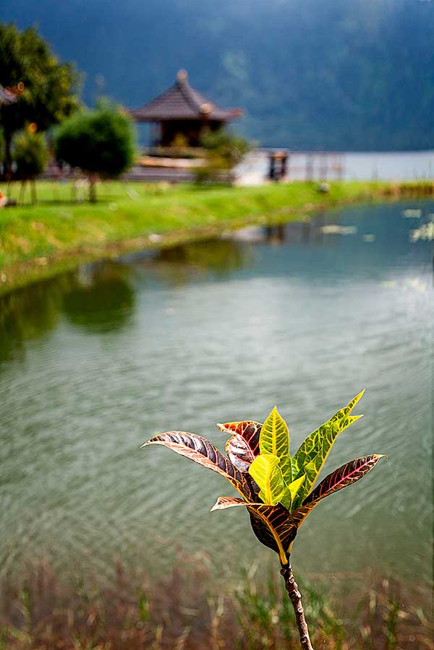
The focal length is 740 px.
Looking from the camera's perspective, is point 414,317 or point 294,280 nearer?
point 414,317

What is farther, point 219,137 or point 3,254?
point 219,137

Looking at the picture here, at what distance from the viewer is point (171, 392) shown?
23.5 feet

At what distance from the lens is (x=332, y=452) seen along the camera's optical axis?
5.48 m

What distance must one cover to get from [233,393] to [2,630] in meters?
3.48

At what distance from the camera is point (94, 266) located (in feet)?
49.9

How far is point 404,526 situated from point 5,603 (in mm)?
2413

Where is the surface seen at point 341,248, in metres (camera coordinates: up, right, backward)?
(1.61, 2.61, -15.58)

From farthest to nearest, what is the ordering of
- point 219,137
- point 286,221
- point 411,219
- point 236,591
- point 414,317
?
1. point 219,137
2. point 286,221
3. point 411,219
4. point 414,317
5. point 236,591

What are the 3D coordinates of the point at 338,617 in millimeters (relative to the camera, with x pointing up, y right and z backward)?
(-1527, 635, -3877)

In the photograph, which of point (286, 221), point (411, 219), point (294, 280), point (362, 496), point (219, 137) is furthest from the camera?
point (219, 137)

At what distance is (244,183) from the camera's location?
91.8ft

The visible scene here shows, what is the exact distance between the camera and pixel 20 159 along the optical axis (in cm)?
1691

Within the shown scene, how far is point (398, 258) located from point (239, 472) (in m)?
8.54

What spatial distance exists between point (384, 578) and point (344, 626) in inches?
21.2

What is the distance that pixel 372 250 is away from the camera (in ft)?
38.8

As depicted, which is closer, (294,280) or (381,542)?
(381,542)

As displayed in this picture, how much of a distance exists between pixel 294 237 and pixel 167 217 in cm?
349

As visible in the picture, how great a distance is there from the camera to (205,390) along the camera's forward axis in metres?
7.19

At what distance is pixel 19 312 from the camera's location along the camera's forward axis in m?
11.3

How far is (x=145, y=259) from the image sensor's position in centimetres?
1590

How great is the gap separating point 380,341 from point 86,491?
3.64 m

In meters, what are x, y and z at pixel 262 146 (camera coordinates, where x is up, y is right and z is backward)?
(14.55, 3.67, -60.50)
